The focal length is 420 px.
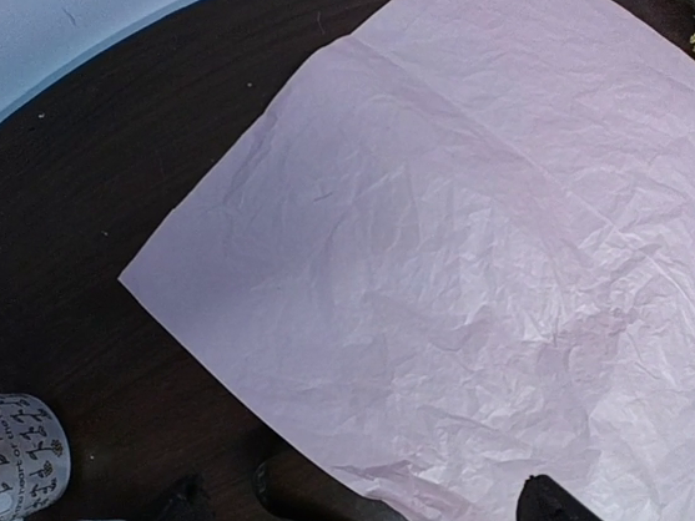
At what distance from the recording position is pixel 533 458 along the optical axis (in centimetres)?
22.7

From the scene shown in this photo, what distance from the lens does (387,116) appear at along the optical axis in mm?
298

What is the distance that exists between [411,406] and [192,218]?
7.55 inches

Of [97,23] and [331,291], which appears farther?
[97,23]

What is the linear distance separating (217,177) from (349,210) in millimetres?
98

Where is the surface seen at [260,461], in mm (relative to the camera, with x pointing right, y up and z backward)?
(-56, -127, -241)

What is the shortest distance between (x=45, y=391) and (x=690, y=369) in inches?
19.84

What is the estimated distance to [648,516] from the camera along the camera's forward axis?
0.722ft

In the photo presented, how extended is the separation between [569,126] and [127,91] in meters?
0.37

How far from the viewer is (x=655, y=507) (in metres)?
0.22

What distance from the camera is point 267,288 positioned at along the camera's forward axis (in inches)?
10.50

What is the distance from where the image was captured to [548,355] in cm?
25.3

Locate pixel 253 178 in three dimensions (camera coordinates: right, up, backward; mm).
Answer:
(-65, 57, -286)

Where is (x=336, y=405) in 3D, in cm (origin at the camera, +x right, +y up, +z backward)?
(-0.7, -8.7, -24.3)

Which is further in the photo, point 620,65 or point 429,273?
point 620,65

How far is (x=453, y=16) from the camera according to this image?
328mm

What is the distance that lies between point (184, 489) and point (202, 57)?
0.34 meters

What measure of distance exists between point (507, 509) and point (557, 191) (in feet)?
0.74

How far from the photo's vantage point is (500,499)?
0.21m

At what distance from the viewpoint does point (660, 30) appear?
0.34 metres

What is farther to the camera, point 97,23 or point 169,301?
point 97,23
